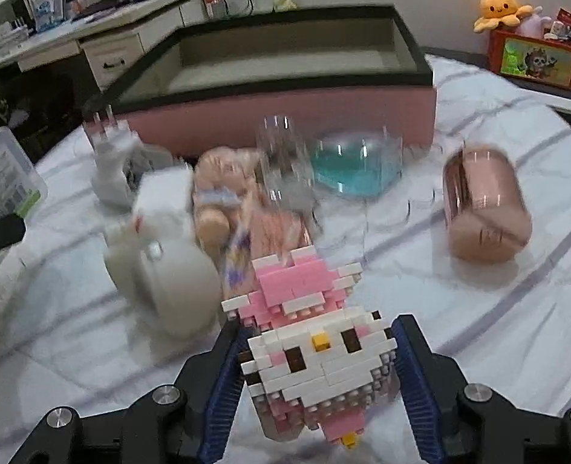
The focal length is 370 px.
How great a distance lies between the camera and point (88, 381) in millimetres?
162

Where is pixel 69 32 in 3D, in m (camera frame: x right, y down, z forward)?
(-0.840, -0.746, 1.099)

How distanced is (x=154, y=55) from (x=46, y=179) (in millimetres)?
184

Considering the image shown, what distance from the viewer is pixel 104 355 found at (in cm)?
17.3

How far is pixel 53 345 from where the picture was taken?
179 millimetres

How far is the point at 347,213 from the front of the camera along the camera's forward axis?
0.719 feet

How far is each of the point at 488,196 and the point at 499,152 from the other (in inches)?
1.60

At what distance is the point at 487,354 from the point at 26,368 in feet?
0.81

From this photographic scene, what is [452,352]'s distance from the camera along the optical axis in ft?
0.48

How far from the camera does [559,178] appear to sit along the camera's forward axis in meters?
0.21

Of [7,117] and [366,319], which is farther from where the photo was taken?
[7,117]

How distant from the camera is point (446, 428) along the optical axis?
0.212 feet

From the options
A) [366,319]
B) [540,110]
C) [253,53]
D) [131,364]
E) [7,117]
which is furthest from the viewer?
[7,117]

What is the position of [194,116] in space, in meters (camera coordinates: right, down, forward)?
(-0.069, -0.085, 0.263)

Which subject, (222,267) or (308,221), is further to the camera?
(308,221)

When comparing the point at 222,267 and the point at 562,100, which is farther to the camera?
the point at 562,100

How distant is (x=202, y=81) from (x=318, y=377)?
38.9 cm

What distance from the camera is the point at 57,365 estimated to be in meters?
0.17

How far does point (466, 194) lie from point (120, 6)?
1.57m

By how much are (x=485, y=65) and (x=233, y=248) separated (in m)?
1.27

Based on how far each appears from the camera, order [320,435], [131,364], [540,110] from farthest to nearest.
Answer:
[540,110]
[131,364]
[320,435]

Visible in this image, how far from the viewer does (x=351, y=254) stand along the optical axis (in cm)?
19.8

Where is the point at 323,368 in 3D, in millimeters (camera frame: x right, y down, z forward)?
(9, 33, 87)
